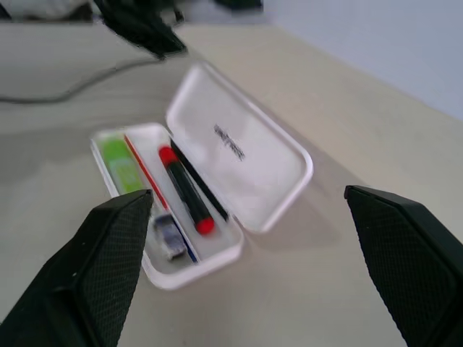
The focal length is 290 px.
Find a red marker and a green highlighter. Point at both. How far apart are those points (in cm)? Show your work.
Red marker: pixel (184, 186), depth ~ 29.2 cm
Green highlighter: pixel (121, 165), depth ~ 30.8 cm
Offset across the image ~ 7.3 cm
Depth offset = 30.8 - 29.2 = 1.6 cm
Straight-line distance = sqrt(offset across the image**2 + depth offset**2) = sqrt(7.3**2 + 1.6**2) = 7.5 cm
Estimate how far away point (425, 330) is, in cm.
6.3
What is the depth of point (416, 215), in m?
0.070
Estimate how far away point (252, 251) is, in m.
0.273
